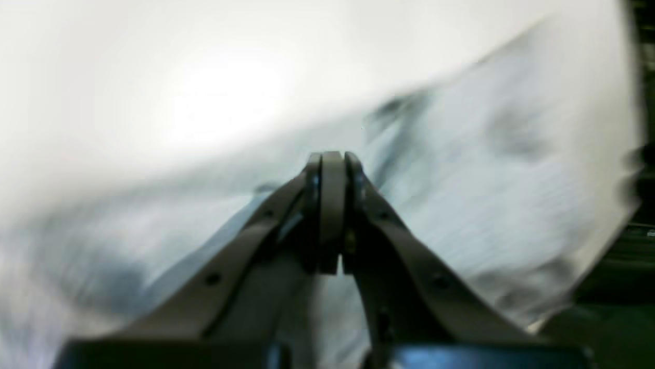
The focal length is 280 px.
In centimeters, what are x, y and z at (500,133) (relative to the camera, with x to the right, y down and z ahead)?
(14.3, -4.2, 23.0)

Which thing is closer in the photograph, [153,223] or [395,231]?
[395,231]

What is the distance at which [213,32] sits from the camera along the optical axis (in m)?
0.13

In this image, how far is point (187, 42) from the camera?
0.406ft

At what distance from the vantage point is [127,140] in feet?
0.37

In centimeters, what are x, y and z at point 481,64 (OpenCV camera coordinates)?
(12.4, -9.6, 22.4)

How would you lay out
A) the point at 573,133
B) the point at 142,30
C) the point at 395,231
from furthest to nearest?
the point at 573,133 → the point at 142,30 → the point at 395,231

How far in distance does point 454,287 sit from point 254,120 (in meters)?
0.11

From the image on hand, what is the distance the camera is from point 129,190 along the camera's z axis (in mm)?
114

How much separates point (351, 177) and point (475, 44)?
0.646 feet

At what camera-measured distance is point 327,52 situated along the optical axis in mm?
157

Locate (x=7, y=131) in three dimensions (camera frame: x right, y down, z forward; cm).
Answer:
(-11.0, -1.8, 9.7)

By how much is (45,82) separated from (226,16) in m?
0.07

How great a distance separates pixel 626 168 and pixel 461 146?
363 mm

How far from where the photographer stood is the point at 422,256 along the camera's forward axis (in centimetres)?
7.0

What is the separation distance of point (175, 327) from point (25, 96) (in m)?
0.11

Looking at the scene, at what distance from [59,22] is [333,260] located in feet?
0.43

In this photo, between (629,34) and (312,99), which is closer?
(312,99)

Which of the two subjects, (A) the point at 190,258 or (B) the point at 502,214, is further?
(B) the point at 502,214

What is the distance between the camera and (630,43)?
0.41 m

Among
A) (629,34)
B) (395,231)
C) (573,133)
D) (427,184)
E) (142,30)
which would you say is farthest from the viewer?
(629,34)

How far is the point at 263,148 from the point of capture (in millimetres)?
139

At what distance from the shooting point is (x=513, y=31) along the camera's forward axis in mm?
251
